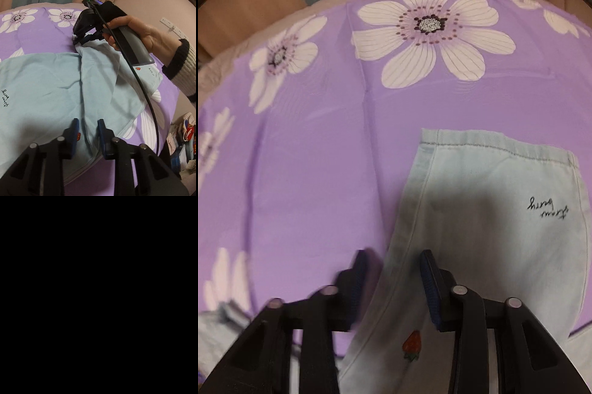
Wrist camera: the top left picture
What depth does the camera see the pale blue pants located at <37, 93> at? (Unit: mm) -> 110 millimetres, roughly.
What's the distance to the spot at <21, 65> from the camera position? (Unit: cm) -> Around 10.7 centimetres.
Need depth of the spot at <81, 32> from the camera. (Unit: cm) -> It's 16.9 centimetres away.
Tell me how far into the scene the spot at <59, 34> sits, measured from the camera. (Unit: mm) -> It's 232 millimetres away.
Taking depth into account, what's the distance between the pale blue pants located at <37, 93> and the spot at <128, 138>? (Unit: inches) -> approx 6.0 inches
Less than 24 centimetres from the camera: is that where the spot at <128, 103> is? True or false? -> True.
